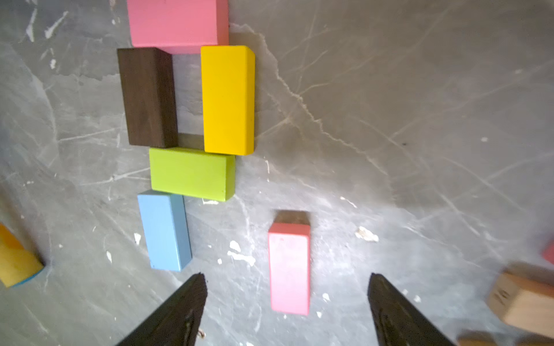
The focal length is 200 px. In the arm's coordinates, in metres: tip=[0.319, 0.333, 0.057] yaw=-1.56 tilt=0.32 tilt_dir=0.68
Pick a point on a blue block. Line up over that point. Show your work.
Blue block: at (164, 231)
Where the gripper would land: (295, 242)
Gap right in the image ≈ -0.103 m
Gap up in the image ≈ -0.003 m
Image right, in the arm's axes = (cos(yaw), sin(yaw)) = (cos(-1.56), sin(-1.56)) = (0.011, -1.000)
Image up, in the arm's axes = (-sin(yaw), cos(yaw)) = (1.000, 0.011)
Move = gap right × image right + gap up × image up = -0.103 × (0.011, -1.000) + (-0.003) × (1.000, 0.011) = (-0.004, 0.103) m
Goal = tip + move = (0.319, 0.333) + (-0.004, 0.103) = (0.315, 0.436) m
Length of the move = √((-0.004)² + 0.103²) = 0.103 m
Lined up to begin with (within 0.02 m)? 0.103 ≥ 0.02, so no
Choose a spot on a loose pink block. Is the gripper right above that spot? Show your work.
Loose pink block: at (289, 270)
Where the gripper would land: (295, 242)
Gap right in the image ≈ -0.004 m
Gap up in the image ≈ -0.021 m
Image right, in the arm's axes = (cos(yaw), sin(yaw)) = (cos(-1.56), sin(-1.56)) = (0.011, -1.000)
Image up, in the arm's axes = (-sin(yaw), cos(yaw)) = (1.000, 0.011)
Move = gap right × image right + gap up × image up = -0.004 × (0.011, -1.000) + (-0.021) × (1.000, 0.011) = (-0.021, 0.004) m
Goal = tip + move = (0.319, 0.333) + (-0.021, 0.004) = (0.298, 0.337) m
Length of the move = √((-0.021)² + 0.004²) = 0.021 m
Lined up (within 0.02 m)? 0.021 ≥ 0.02, so no
